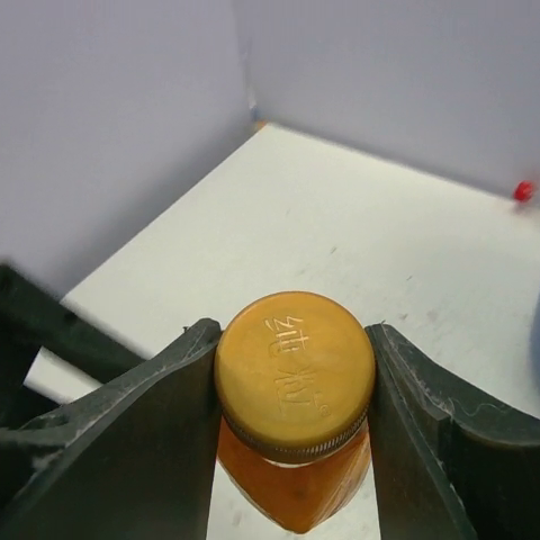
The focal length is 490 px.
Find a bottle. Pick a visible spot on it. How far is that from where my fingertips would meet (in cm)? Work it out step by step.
Where the fingertips would meet: at (293, 329), depth ≈ 14.9 cm
Bottle: at (295, 368), depth ≈ 11.4 cm
Ahead = object depth − fingertip depth = 11.4 − 14.9 = -3.5 cm
Right of the fingertips ≈ 0.1 cm
Down from the fingertips ≈ 0.5 cm
Straight-line distance = √(ahead² + right² + down²) = √((-3.5)² + 0.1² + 0.5²) = 3.5 cm
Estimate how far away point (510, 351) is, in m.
0.59
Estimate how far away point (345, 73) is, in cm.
80.3
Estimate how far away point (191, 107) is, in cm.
85.1
